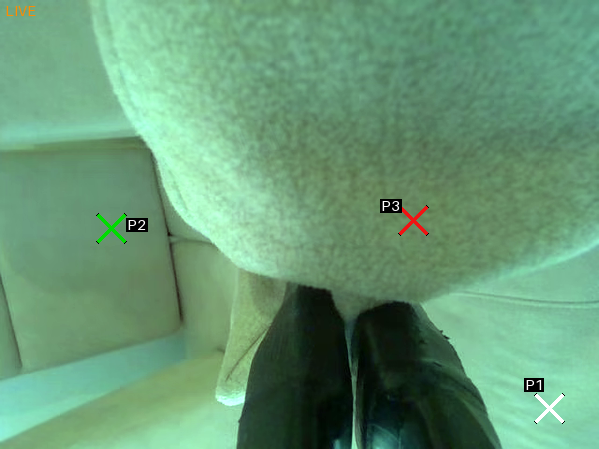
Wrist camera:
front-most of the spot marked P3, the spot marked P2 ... The spot marked P3.
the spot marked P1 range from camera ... 408 mm.
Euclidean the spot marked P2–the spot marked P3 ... 1005 mm.
